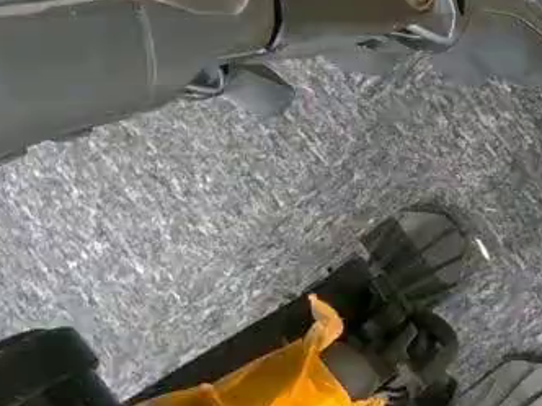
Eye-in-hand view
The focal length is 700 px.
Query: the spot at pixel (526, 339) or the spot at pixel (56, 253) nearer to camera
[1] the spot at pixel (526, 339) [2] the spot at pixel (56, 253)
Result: 1
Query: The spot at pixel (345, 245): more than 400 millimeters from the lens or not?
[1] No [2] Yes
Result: 2
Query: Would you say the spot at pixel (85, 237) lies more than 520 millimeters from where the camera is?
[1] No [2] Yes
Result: 2
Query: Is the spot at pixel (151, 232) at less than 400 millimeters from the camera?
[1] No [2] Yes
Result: 1
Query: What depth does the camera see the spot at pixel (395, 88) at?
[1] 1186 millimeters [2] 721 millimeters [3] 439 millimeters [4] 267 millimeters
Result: 2
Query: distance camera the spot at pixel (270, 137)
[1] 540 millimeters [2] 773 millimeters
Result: 2
